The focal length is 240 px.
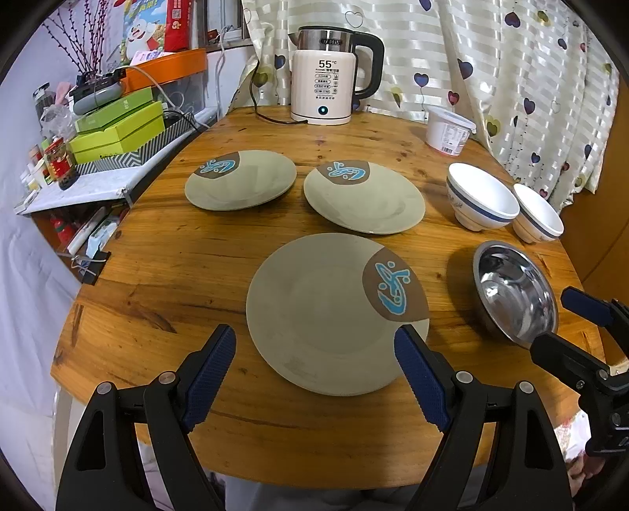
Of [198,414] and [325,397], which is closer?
[198,414]

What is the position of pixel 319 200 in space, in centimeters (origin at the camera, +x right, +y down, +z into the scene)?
(0.8, -7.1, 26.5)

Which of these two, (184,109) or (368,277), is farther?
(184,109)

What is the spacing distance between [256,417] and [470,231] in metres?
0.324

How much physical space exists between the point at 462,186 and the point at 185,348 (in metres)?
0.325

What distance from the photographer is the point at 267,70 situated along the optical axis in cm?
53.3

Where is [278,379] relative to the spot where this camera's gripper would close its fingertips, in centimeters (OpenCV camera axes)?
(-2.5, 5.0, 3.2)

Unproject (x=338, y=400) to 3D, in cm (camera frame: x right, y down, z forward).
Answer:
(1.9, 9.9, 15.4)

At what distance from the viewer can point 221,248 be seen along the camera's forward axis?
237 mm

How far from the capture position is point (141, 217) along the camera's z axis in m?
0.269

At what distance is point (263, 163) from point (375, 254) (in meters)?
0.213

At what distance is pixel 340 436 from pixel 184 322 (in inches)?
6.11

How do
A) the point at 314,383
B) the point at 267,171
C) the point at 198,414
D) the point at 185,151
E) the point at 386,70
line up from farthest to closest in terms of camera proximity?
the point at 386,70
the point at 185,151
the point at 267,171
the point at 314,383
the point at 198,414

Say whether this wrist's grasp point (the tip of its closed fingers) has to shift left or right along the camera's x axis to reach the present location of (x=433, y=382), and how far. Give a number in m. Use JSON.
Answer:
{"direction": "right", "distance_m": 0.043}

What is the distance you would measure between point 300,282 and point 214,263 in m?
0.090

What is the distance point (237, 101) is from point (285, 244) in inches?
23.07

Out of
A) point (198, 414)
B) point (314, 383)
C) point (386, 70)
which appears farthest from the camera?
point (386, 70)

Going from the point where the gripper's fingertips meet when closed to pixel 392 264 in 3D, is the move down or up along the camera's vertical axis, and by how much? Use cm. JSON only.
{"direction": "up", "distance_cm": 3.4}

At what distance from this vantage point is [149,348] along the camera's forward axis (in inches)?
6.51

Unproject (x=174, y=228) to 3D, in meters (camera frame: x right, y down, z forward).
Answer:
(-0.165, -0.042, 0.254)

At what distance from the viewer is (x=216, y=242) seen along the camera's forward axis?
0.794 feet

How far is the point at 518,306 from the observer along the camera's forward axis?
0.644 ft

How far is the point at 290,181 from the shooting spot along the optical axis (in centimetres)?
28.7

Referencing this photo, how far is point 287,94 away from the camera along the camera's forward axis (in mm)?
569

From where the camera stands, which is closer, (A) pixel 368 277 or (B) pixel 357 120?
(A) pixel 368 277

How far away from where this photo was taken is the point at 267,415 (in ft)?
0.473

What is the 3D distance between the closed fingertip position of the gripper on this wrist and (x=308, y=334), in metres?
0.054
